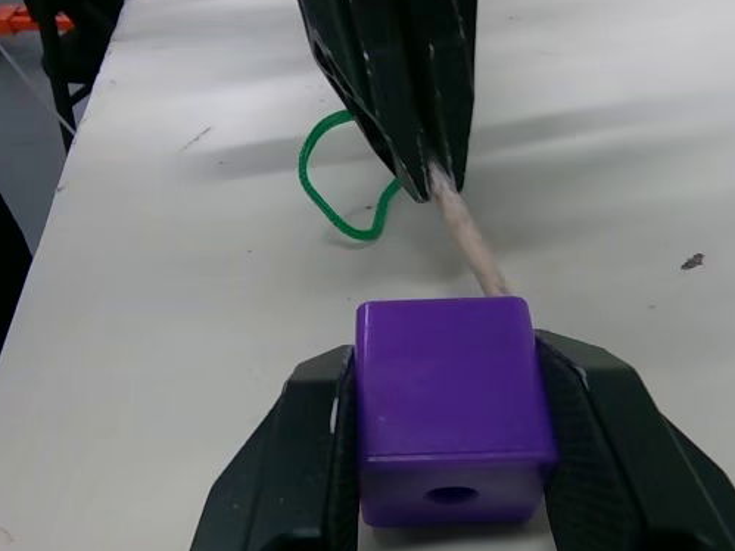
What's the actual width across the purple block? 2.6 cm
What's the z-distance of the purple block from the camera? 7.8 cm
